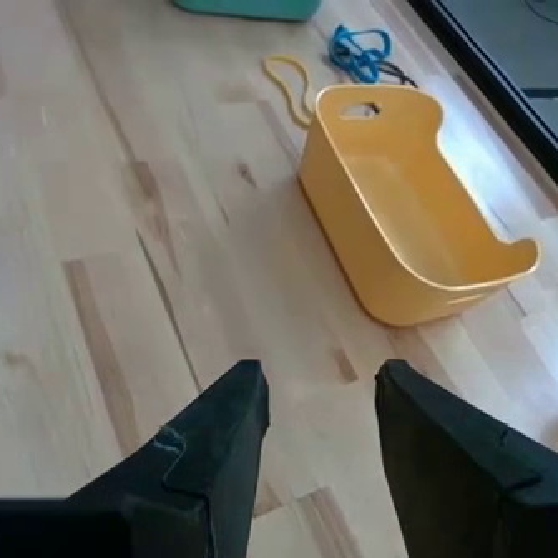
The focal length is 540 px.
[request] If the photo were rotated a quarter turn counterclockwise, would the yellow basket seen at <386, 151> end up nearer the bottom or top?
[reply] Top
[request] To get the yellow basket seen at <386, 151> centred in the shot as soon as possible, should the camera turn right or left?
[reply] Right
